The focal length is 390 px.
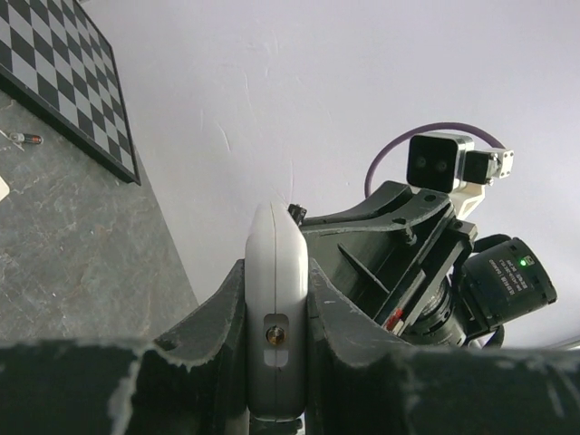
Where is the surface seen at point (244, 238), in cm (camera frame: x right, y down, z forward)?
(-9.4, 4.4, 80.2)

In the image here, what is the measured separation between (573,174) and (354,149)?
446mm

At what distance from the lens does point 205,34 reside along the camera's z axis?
763 millimetres

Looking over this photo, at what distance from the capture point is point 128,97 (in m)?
0.768

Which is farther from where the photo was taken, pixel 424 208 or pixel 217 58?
pixel 217 58

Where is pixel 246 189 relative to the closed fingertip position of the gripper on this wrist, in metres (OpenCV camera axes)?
(-0.083, -0.075, 0.644)

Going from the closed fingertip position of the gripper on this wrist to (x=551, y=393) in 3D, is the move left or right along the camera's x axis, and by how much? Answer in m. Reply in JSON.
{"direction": "right", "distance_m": 0.026}

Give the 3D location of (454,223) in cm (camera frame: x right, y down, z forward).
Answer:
(11.0, 0.4, 26.2)

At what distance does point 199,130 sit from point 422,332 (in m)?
0.617

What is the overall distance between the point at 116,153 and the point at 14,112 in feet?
0.601

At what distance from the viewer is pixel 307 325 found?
0.103 m

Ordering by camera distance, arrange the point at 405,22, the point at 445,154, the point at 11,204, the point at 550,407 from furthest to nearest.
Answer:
1. the point at 405,22
2. the point at 11,204
3. the point at 445,154
4. the point at 550,407

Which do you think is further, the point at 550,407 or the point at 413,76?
the point at 413,76

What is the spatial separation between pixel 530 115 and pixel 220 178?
63.1 centimetres

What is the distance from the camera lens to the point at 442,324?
295 mm

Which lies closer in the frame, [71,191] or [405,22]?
[71,191]

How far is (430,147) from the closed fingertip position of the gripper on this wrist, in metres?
0.199

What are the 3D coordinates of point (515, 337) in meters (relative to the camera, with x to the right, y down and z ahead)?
(0.479, 0.256, 0.835)

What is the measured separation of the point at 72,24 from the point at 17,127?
27.9 cm

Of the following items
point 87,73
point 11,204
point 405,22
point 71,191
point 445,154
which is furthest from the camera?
point 405,22

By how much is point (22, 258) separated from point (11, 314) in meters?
0.055

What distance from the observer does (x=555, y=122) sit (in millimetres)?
784

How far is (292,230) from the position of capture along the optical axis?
4.18 inches

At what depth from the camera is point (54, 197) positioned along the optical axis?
42.9 cm

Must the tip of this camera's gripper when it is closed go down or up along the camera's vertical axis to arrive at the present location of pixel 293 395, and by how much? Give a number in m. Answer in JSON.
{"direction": "down", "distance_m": 0.025}

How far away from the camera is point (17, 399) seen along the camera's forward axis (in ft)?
0.101

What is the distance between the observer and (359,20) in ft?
2.503
